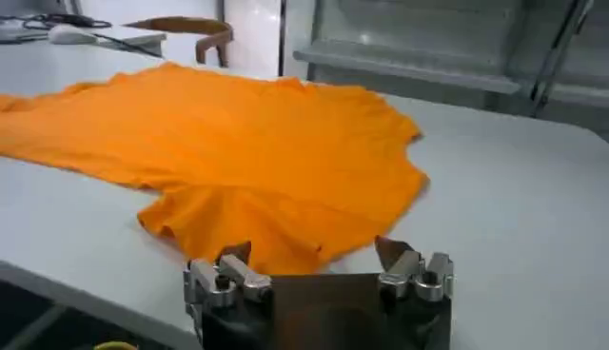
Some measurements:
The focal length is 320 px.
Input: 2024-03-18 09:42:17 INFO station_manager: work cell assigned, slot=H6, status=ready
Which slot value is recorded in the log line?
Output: H6
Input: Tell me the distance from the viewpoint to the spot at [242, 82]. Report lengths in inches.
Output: 25.1 in
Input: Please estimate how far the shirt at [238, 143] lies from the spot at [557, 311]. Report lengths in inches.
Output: 13.7 in
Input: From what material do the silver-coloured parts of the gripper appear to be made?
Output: Metal
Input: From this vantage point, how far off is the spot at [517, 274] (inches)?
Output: 9.7 in
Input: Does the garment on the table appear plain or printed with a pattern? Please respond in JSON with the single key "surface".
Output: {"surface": "plain"}
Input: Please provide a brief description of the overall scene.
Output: An orange garment lies spread out on a pale table, with a robotic gripper visible in the foreground. In the background, there are a brown curved chair back, some cables and a shelf-like structure.
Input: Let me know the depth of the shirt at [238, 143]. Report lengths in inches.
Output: 15.7 in
